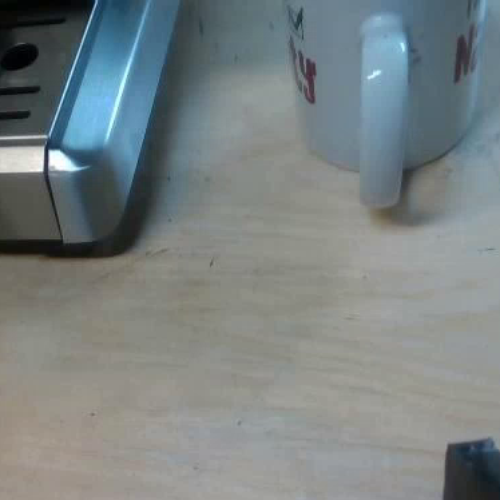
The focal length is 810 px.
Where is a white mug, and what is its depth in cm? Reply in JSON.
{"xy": [391, 80], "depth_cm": 29.6}
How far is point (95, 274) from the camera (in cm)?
37.4
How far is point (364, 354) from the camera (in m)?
0.321
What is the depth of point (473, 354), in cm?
31.2
